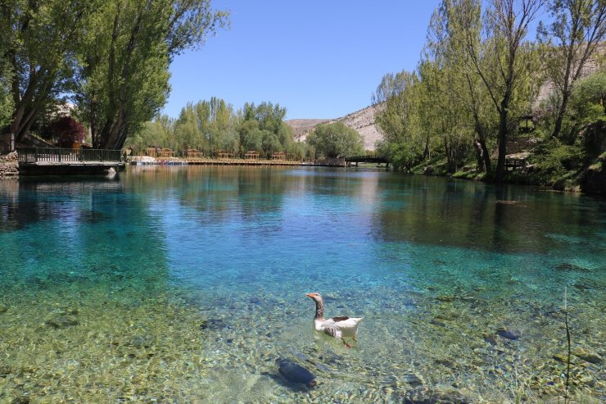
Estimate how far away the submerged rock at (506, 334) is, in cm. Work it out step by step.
Edge pixels: (497, 330), (518, 339)
True span ≈ 36.6 cm
Span in pixels = √((518 - 497)² + (339 - 330)²) = 23 px
Focal length ≈ 440 px
Depth = focal length × true span / span in pixels = 440 × 36.6 / 23 = 700.2 cm
